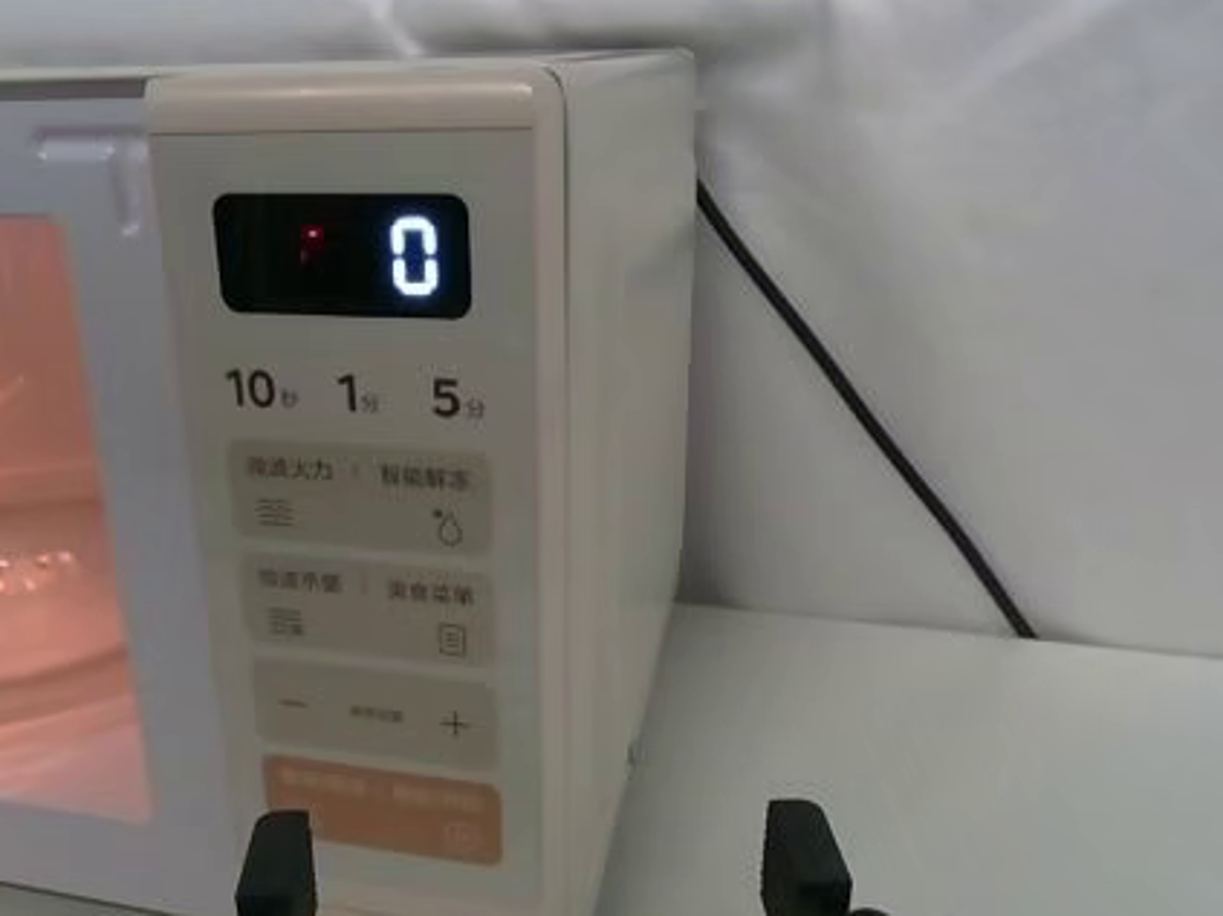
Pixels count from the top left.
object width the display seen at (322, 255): 0.9 in
